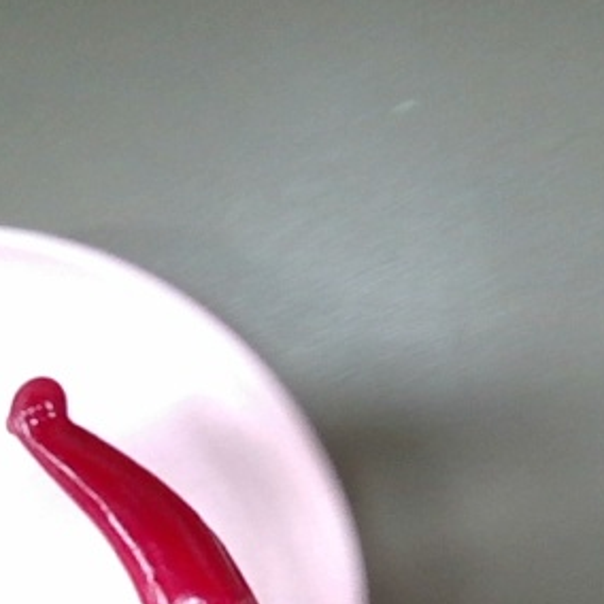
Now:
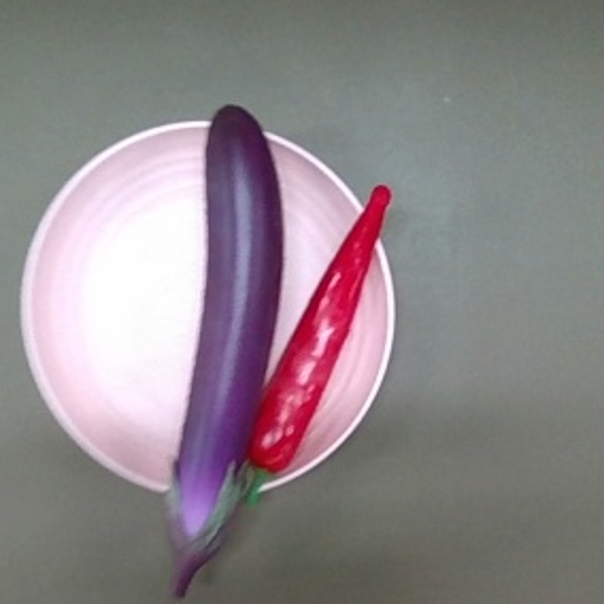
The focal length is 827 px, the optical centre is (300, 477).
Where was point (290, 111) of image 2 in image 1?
[94, 177]
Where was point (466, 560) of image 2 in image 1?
out of view
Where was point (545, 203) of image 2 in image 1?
out of view
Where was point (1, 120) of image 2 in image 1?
out of view
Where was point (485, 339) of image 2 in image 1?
[558, 566]
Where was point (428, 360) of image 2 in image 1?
out of view
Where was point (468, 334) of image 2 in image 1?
[523, 562]
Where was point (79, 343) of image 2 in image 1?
out of view
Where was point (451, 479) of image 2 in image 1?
out of view
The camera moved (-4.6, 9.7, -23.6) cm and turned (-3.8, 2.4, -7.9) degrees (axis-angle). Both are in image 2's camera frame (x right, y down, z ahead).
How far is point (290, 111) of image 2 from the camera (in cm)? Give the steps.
Same point in image 1: (94, 177)
Lens distortion: small
Without the rotation = (94, 177) rotated by (3.8, -2.4, 7.9) degrees = (99, 81)
Disparity in x = 99 - 290 = -191 px
Pixels from centre = 99 - 300 = -201 px
Depth = (focal length × move right - pixels from centre × move ahead) / disparity = (827 × (-4.6) - (-201) × (-23.6)) / (-191) = (-3804.2 - 4743.6) / (-191) = -8547.8 / (-191) = 44.8 cm
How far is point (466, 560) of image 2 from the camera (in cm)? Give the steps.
Same point in image 1: out of view, so can't triangulate
Estimated depth ≈ 49.3 cm
